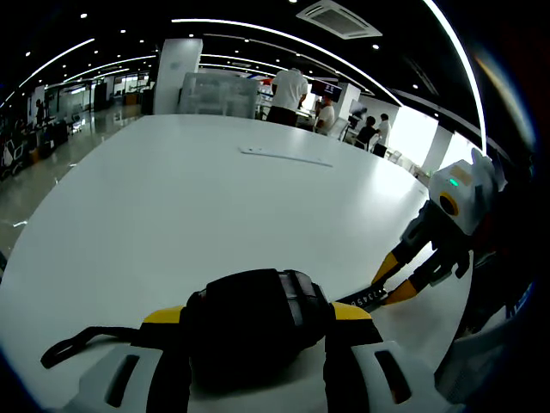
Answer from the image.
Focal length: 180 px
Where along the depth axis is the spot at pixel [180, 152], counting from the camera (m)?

0.345 m

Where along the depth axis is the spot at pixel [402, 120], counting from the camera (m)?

4.138 m

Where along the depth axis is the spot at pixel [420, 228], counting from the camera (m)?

0.164 m

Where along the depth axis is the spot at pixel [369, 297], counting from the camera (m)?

0.167 m

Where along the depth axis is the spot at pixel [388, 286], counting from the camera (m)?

0.188 m

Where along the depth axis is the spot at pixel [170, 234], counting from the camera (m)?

0.185 m

